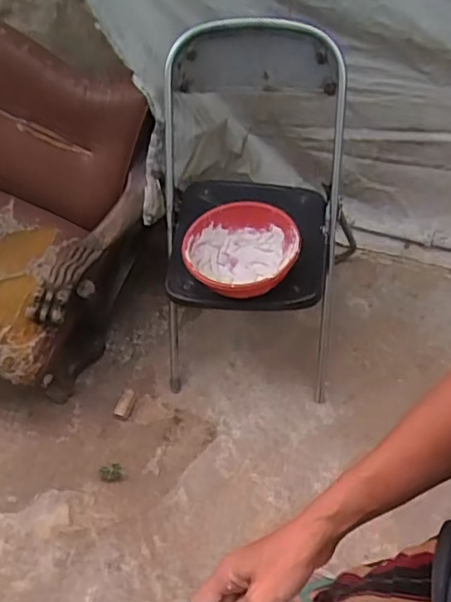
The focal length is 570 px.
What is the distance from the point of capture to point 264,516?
129.5cm

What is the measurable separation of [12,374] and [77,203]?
17.11 inches

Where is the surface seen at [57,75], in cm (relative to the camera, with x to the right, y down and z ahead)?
(-35.9, -48.4, 125.7)

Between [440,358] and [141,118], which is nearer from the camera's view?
[141,118]

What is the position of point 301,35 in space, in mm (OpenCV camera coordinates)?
(161, -562, 1209)

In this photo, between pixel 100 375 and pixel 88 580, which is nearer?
pixel 88 580

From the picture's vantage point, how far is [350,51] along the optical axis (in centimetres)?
130.4

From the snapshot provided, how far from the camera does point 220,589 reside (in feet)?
1.539

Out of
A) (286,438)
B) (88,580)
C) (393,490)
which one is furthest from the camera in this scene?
(286,438)

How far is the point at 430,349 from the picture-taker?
1.514 metres

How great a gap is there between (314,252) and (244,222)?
172 millimetres

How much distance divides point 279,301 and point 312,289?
2.89 inches

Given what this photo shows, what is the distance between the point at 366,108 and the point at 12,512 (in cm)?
126.7

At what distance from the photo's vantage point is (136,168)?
4.273 ft

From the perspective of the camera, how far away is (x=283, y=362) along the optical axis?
1.512 metres

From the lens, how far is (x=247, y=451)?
137.4cm

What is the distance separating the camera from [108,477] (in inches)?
52.08

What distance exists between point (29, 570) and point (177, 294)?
654mm

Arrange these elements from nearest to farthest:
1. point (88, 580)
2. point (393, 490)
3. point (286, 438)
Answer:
point (393, 490) < point (88, 580) < point (286, 438)

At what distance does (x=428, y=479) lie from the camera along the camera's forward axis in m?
0.419

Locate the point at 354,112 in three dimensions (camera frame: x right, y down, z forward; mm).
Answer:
(329, -479, 1445)

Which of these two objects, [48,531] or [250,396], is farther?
[250,396]

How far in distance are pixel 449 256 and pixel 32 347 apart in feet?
3.858
